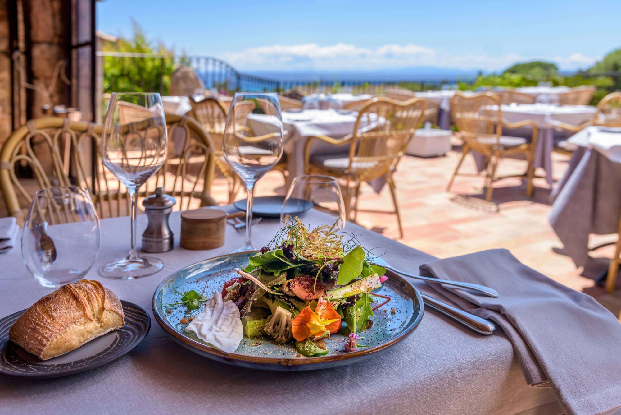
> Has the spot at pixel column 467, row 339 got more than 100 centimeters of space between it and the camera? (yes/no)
no
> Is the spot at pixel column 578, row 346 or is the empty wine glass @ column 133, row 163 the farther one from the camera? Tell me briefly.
The empty wine glass @ column 133, row 163 is the farther one.
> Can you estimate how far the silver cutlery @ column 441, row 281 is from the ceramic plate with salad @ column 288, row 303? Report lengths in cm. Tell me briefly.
Roughly 23 centimeters in a straight line.
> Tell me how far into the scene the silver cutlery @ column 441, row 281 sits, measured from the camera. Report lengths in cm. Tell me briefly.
About 82 centimeters from the camera.
